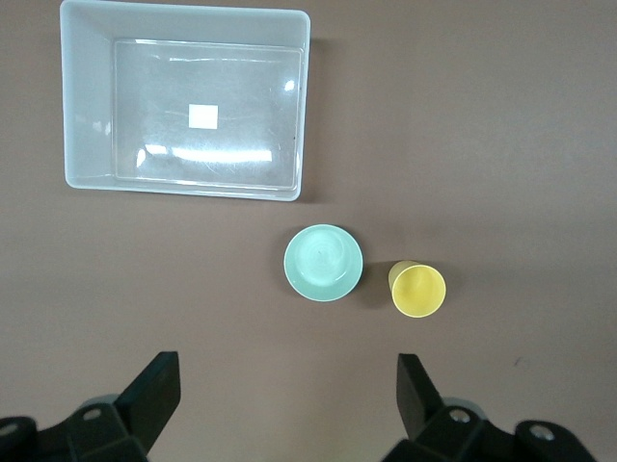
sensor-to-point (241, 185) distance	0.598 metres.
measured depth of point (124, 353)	0.638 metres.
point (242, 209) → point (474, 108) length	0.395 metres.
